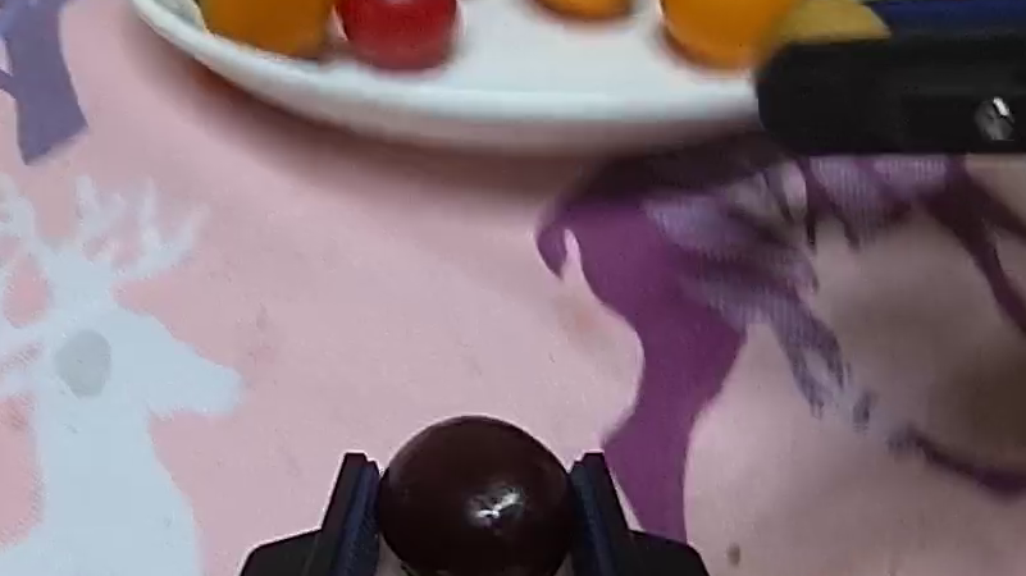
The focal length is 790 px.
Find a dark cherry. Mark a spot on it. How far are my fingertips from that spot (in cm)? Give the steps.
Where the fingertips would meet: at (469, 491), depth ≈ 13.1 cm
Dark cherry: at (470, 508), depth ≈ 10.7 cm
Ahead = object depth - fingertip depth = 10.7 - 13.1 = -2.4 cm
Right of the fingertips ≈ 0.0 cm
Down from the fingertips ≈ -0.4 cm
Distance = sqrt(ahead^2 + right^2 + down^2) = sqrt((-2.4)^2 + 0.0^2 + (-0.4)^2) = 2.4 cm
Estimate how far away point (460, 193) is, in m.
0.182
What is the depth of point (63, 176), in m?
0.191
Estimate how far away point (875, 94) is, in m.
0.099
